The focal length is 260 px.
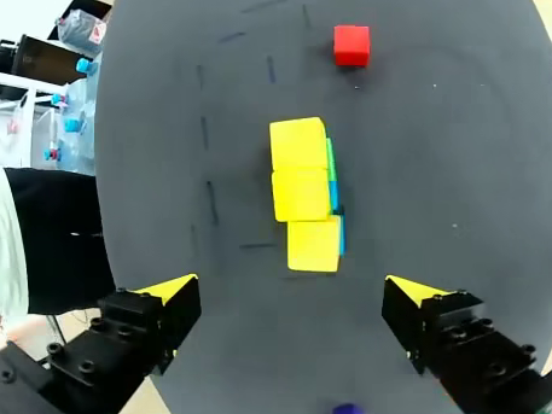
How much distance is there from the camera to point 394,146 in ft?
0.684

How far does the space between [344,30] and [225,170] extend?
7.11 inches

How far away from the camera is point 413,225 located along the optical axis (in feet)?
0.695

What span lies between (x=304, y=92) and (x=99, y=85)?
34.6cm

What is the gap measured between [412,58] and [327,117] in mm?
108

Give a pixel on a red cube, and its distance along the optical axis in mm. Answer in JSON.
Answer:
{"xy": [350, 44], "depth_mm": 179}

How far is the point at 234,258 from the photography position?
10.51 inches

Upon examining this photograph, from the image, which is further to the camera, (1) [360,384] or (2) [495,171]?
(1) [360,384]

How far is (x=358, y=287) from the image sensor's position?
0.234 m

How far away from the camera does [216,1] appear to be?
0.783 feet

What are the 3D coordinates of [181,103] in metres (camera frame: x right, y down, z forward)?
(-0.112, -0.119, 0.265)

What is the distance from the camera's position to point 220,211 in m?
0.265

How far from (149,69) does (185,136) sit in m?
0.126

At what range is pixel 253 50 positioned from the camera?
0.234 meters

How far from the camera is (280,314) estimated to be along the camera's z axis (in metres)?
0.260

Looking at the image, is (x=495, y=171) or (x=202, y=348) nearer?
(x=495, y=171)

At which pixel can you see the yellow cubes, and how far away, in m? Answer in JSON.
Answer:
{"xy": [302, 194], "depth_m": 0.147}

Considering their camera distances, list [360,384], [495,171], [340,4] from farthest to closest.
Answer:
[360,384], [340,4], [495,171]

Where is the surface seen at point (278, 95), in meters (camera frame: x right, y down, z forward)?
(0.002, -0.109, 0.233)
